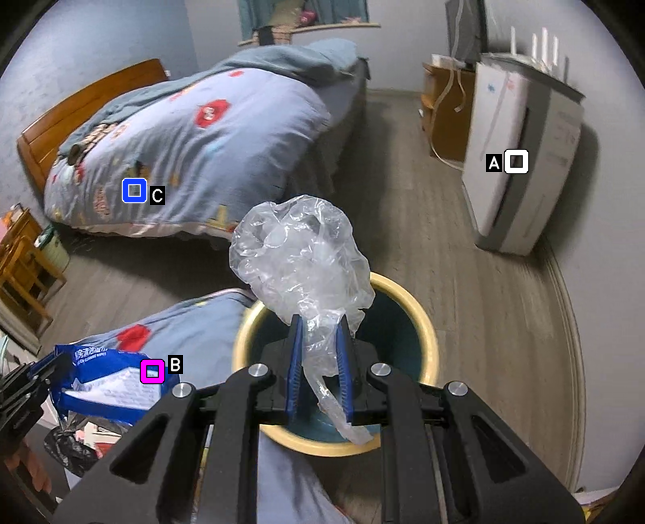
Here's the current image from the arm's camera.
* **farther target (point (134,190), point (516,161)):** point (134,190)
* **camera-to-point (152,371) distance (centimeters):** 16.5
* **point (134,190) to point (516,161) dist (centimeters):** 105.2
